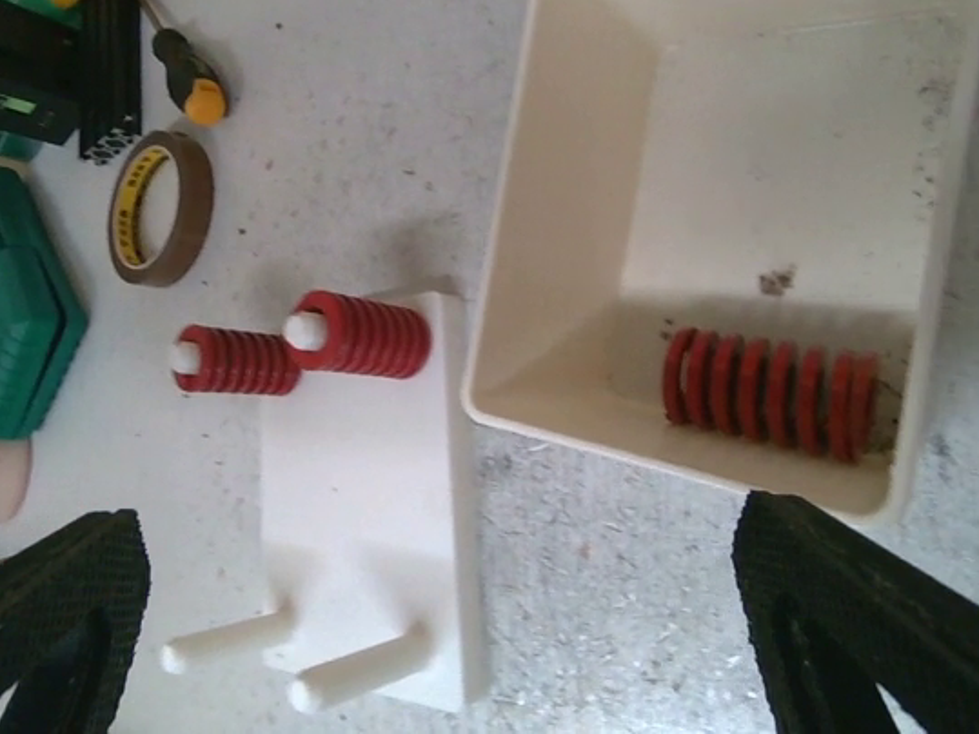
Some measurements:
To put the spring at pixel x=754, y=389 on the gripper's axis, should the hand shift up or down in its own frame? down
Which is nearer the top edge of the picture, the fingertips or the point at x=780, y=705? the fingertips
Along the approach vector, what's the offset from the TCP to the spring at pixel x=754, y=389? approx. 3.5 inches
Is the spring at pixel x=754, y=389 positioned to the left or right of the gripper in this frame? right
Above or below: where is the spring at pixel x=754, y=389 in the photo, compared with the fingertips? above
